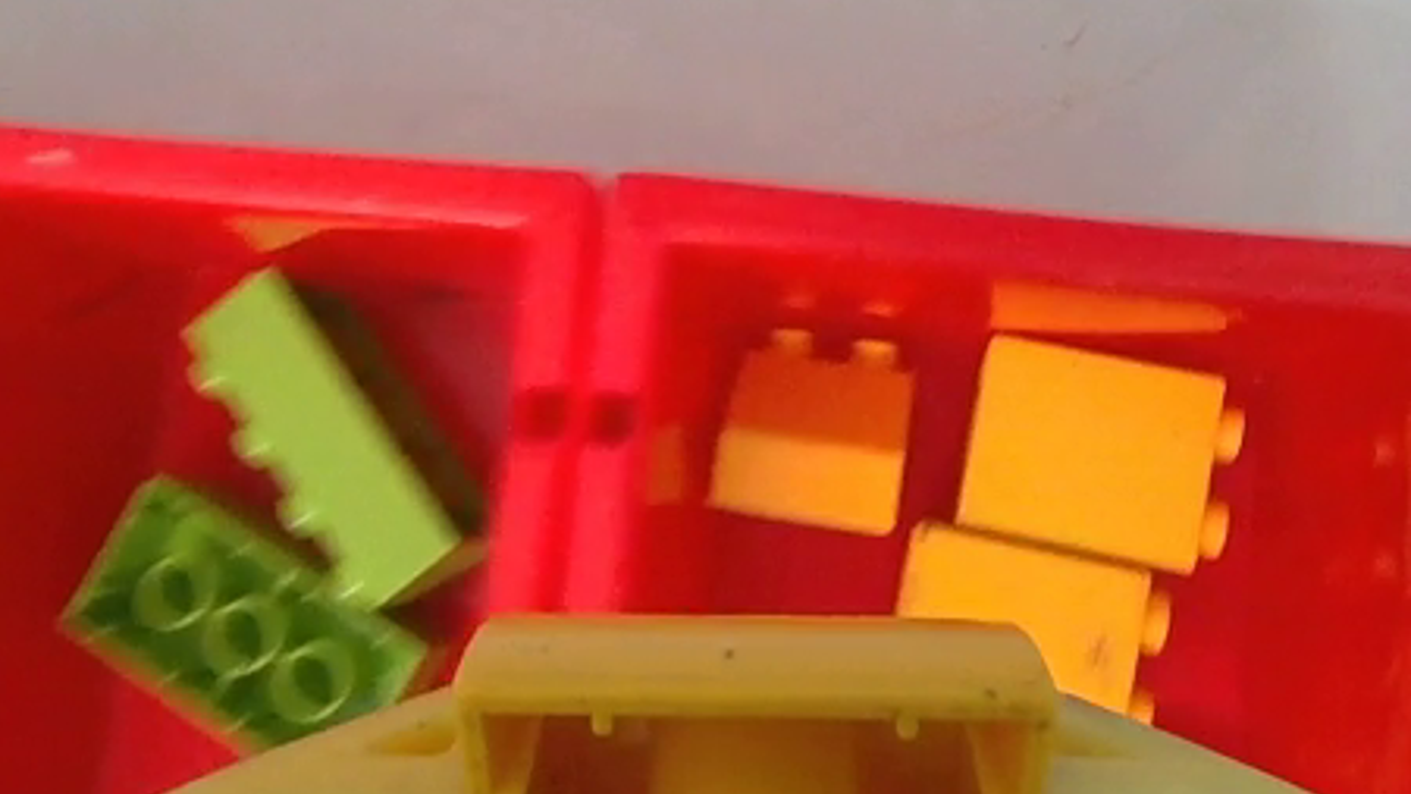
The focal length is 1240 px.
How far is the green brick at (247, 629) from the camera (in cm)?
22.8
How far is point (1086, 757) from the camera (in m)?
0.076
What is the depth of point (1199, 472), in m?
0.198
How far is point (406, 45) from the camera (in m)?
0.266
